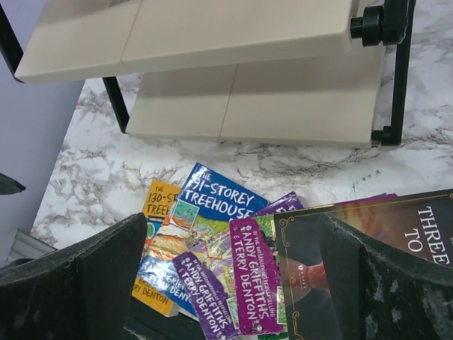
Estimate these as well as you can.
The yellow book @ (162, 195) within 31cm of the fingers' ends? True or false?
false
